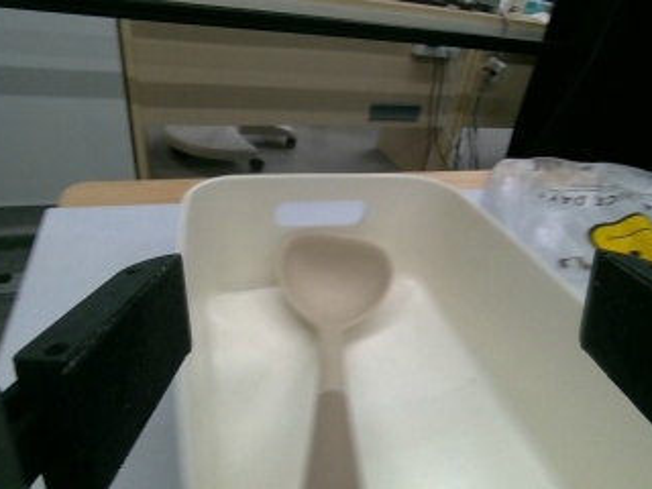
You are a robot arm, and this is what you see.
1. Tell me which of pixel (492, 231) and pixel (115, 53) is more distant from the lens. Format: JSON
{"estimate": "pixel (115, 53)"}
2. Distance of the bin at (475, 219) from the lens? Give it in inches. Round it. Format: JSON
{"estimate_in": 12}
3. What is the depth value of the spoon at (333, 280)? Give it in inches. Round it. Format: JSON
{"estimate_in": 13}
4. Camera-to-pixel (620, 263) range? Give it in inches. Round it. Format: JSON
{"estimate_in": 3}
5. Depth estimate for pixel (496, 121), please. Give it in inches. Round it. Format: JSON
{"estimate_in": 69}
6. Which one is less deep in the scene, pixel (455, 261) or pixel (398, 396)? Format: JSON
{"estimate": "pixel (398, 396)"}
